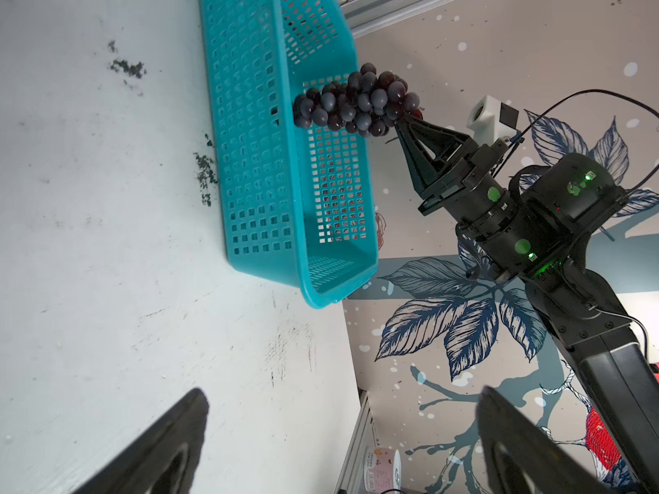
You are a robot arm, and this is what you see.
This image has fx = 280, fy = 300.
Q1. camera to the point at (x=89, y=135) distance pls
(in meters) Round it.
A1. About 0.19 meters from the camera.

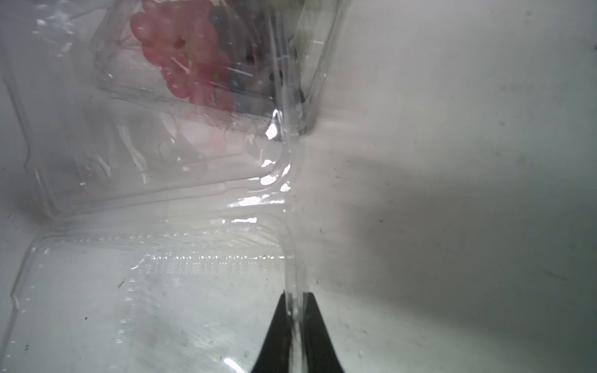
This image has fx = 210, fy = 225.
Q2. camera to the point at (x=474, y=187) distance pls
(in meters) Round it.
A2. About 0.15 meters from the camera.

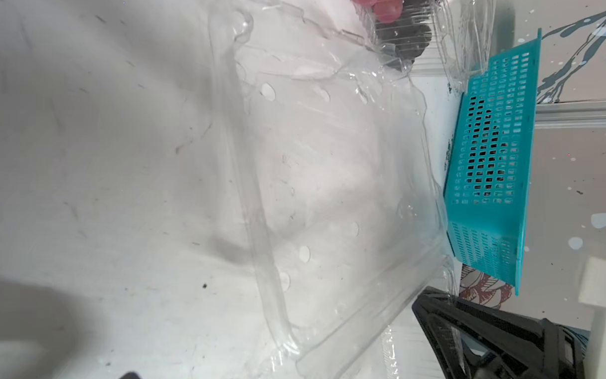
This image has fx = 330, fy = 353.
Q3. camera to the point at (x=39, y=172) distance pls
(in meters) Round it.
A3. About 0.09 meters from the camera.

